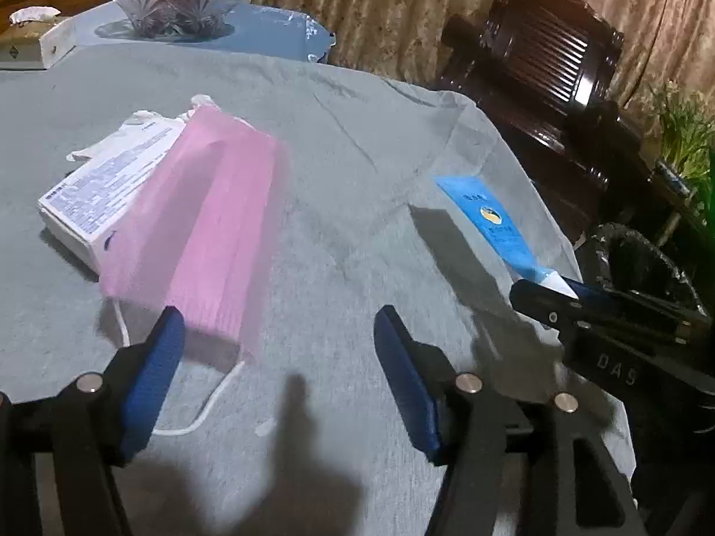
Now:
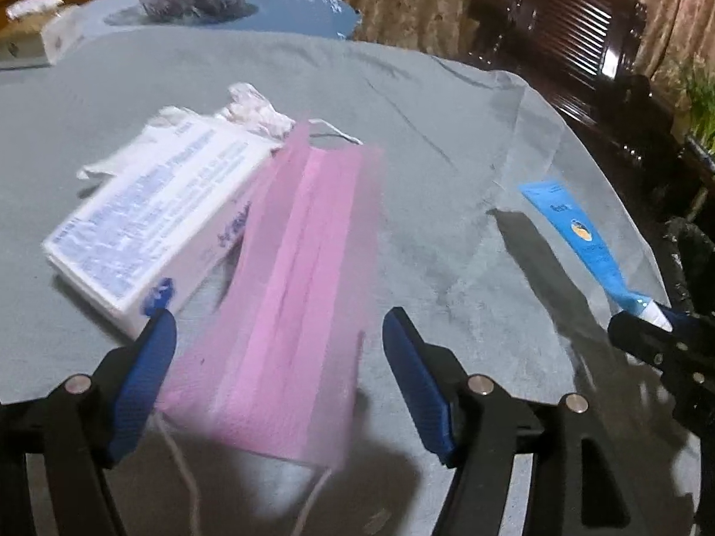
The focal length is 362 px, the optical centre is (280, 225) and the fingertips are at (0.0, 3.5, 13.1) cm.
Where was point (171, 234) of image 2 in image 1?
[130, 195]
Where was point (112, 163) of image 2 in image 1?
[92, 150]
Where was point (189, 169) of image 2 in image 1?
[148, 154]
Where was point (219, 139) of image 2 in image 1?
[174, 134]
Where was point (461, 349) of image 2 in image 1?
[352, 305]
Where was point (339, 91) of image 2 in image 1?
[287, 104]
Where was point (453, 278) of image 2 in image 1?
[351, 250]
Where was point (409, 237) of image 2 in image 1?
[317, 217]
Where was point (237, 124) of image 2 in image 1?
[191, 124]
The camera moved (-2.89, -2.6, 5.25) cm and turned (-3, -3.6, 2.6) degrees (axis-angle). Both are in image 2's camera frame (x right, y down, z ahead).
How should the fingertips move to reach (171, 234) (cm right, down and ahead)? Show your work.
Match in image 1: (130, 195)
Lens distortion: small
Without the rotation = (130, 195) rotated by (3, 3.6, -2.6) degrees = (154, 183)
Shift in y = 183 - 234 = -51 px
Pixels from centre = 183 - 225 = -42 px
Depth = (focal length · move down - pixels from centre · move ahead) / shift = (362 · (-2.6) - (-42) · 5.25) / (-51) = (-941.2 - (-220.5)) / (-51) = -720.7 / (-51) = 14.1 cm
Right of the camera ≈ -4.4 cm
Down from the camera ≈ 0.3 cm
From the fingertips = (right, down, depth) - fingertips = (-4.4, 0.3, 14.1) - (0.0, 3.5, 13.1) = (-4.4, -3.2, 1.0) cm
Is that point where the fingertips would close? no
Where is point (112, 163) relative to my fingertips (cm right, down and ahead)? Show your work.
Match in image 1: (92, 150)
Lens distortion: too large to triangulate
Estimated depth ≈ 18.2 cm
Right of the camera ≈ -9.2 cm
Down from the camera ≈ -3.4 cm
From the fingertips = (right, down, depth) - fingertips = (-9.2, -3.4, 18.2) - (0.0, 3.5, 13.1) = (-9.2, -6.9, 5.1) cm
Is that point where the fingertips would close? no
